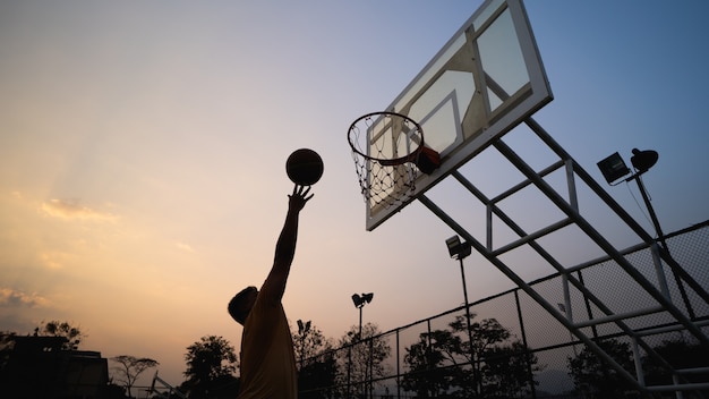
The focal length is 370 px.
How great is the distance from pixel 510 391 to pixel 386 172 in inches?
294

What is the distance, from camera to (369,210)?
4.89 m

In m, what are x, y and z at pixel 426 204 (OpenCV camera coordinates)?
(0.81, 0.06, 4.13)

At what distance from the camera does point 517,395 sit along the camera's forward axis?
29.2ft

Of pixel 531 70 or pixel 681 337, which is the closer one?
pixel 531 70

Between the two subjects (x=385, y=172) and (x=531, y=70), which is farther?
(x=385, y=172)

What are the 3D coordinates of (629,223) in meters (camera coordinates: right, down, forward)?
(2.89, 0.26, 3.87)

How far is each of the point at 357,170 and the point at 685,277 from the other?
3.77 metres

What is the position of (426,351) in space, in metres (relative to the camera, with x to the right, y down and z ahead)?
(2.27, 4.80, 11.58)

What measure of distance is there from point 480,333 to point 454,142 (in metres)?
9.10

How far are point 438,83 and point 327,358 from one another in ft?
52.3

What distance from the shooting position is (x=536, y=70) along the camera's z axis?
122 inches

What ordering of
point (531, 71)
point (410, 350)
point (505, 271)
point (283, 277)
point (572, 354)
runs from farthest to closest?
1. point (410, 350)
2. point (572, 354)
3. point (505, 271)
4. point (531, 71)
5. point (283, 277)

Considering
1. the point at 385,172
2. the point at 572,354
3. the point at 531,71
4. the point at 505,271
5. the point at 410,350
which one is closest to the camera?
the point at 531,71

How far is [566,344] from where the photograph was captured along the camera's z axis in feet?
22.0

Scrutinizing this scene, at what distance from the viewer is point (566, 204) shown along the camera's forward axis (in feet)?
10.3

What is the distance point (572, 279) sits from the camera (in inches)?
166

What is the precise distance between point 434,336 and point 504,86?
886cm

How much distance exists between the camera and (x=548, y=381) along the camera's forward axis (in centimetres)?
850

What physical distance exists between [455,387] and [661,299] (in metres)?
9.74

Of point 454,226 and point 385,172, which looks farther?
point 385,172

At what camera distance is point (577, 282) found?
393 cm

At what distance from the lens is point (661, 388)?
385 cm
